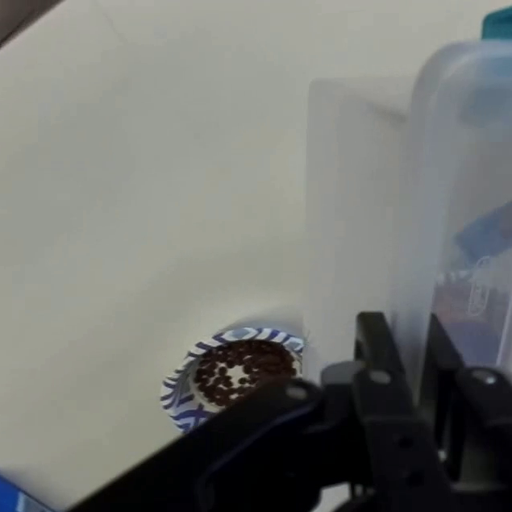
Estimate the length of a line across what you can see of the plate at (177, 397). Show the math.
Actual span ≈ 13.0 cm
Edges: (161, 402), (294, 335)
Span in the image = sqrt((294 - 161)^2 + (402 - 335)^2) = 149 px
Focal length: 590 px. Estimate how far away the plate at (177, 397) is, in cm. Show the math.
Depth = focal length * actual span / span in the image = 590 * 13.0 / 149 = 51.5 cm
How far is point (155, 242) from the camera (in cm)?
46.4
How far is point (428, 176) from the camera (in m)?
0.134
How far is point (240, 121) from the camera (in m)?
0.423
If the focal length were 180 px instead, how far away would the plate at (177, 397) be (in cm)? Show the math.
Depth = focal length * actual span / span in the image = 180 * 13.0 / 149 = 15.7 cm
